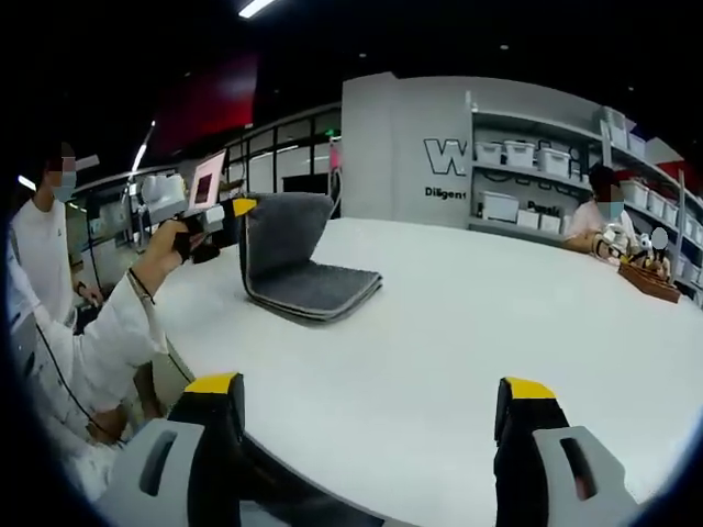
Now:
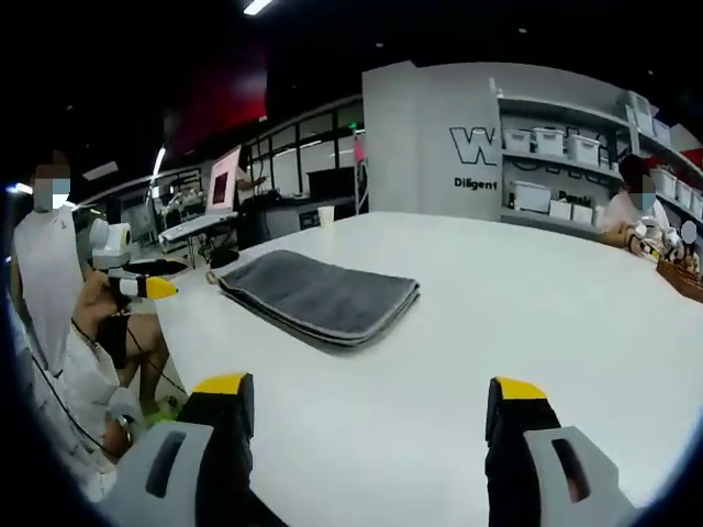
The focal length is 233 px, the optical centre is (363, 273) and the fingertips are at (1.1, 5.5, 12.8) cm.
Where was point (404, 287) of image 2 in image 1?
[369, 278]
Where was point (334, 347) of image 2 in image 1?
[307, 322]
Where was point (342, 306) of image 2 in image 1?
[314, 291]
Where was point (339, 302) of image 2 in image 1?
[313, 288]
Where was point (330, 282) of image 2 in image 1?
[305, 273]
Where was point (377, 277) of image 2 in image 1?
[346, 270]
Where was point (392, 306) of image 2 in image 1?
[358, 292]
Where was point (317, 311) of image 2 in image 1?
[293, 293]
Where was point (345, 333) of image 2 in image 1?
[316, 309]
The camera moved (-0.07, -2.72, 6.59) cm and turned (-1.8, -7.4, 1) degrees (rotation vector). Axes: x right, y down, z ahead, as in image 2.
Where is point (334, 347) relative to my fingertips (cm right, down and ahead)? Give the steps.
Match in image 1: (307, 322)
Lens distortion: small
Without the rotation = (307, 322) rotated by (1.8, 7.4, -1) degrees = (339, 314)
Disparity in y = 314 - 347 = -33 px
Pixels from centre = 314 - 273 = 41 px
Depth = (focal length * move down - pixels from centre * move ahead) / disparity = (233 * (-2.72) - 41 * 6.59) / (-33) = (-633.76 - 270.19) / (-33) = -903.95 / (-33) = 27.4 cm
Right of the camera ~ -3.6 cm
Down from the camera ~ 9.1 cm
Offset = (right, down, depth) - fingertips = (-3.6, 9.1, 27.4) - (1.1, 5.5, 12.8) = (-4.7, 3.6, 14.6) cm
Between the fingers? no
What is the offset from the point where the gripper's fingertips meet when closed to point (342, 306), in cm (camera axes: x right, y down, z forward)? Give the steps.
Match in image 1: (314, 291)
Lens distortion: small
Without the rotation = (314, 291) rotated by (1.8, 7.4, -1) degrees = (345, 284)
Disparity in y = 284 - 306 = -22 px
Pixels from centre = 284 - 273 = 11 px
Depth = (focal length * move down - pixels from centre * move ahead) / disparity = (233 * (-2.72) - 11 * 6.59) / (-22) = (-633.76 - 72.49) / (-22) = -706.25 / (-22) = 32.1 cm
Right of the camera ~ -3.0 cm
Down from the camera ~ 4.7 cm
Offset = (right, down, depth) - fingertips = (-3.0, 4.7, 32.1) - (1.1, 5.5, 12.8) = (-4.1, -0.8, 19.3) cm
Between the fingers? no
